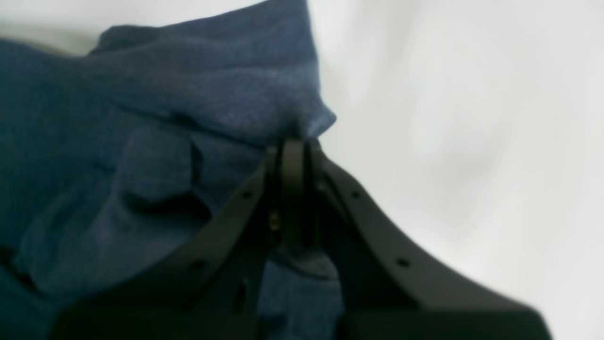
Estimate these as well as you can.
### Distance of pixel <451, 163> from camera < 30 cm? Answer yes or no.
yes

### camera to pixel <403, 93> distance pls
approx. 20.8 cm

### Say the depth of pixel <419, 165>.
approx. 20.5 cm

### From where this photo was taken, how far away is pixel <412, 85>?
approx. 20.9 cm

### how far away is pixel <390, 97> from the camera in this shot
approx. 20.8 cm

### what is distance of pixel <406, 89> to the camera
approx. 20.9 cm

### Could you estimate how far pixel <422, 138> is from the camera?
approx. 20.7 cm

